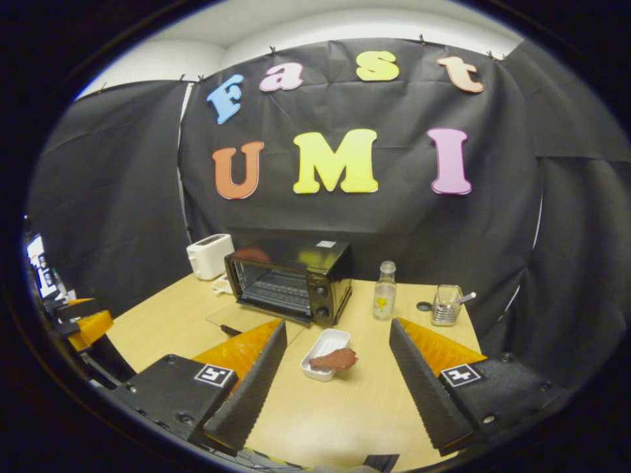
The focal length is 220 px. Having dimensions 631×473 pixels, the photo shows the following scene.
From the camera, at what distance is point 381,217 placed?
78.1cm

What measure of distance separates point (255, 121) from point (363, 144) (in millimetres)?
532

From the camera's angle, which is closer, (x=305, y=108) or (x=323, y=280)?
(x=323, y=280)

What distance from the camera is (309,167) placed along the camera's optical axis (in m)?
0.836

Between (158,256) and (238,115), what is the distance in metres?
0.930

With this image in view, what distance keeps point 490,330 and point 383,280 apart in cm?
87.5

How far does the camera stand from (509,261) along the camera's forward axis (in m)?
0.611

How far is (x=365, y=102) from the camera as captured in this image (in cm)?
68.2

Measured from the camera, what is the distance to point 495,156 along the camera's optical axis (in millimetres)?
540

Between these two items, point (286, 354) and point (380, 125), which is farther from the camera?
point (380, 125)

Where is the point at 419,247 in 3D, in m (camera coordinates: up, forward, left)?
(-0.050, 0.758, -0.412)

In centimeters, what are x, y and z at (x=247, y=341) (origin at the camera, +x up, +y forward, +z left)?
(-7.4, 11.1, 4.4)

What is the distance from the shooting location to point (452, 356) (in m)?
0.077

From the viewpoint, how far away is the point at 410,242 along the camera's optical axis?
76.5 cm

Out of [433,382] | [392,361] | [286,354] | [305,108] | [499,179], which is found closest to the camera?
[433,382]

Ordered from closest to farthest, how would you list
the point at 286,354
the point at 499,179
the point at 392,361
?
the point at 392,361 < the point at 286,354 < the point at 499,179

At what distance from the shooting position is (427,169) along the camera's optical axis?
669 millimetres

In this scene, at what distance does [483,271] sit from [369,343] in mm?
641

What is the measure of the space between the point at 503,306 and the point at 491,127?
37.20 inches

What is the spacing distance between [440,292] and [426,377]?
54.8 centimetres

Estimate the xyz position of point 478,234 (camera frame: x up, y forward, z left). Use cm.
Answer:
(1.3, 65.2, -64.7)

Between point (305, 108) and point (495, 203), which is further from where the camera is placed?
point (305, 108)

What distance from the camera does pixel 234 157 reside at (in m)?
0.926
